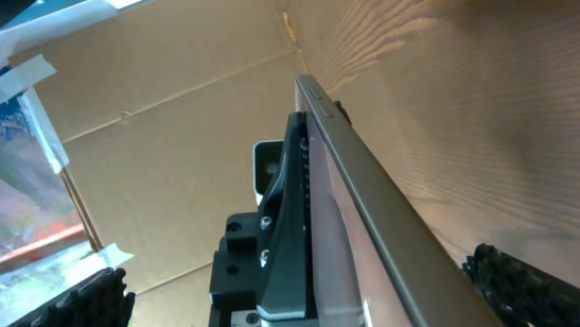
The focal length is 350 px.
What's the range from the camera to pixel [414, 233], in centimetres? It's about 7.6 cm away.
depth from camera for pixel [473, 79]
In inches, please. Somewhere near 10.7 in.
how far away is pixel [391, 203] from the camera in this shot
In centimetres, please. Around 8.5 cm.
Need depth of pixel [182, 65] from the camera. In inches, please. 29.3 in or so.
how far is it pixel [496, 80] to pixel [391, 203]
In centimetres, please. Roughly 21.6 cm in a straight line.
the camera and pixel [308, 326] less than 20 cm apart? Yes.
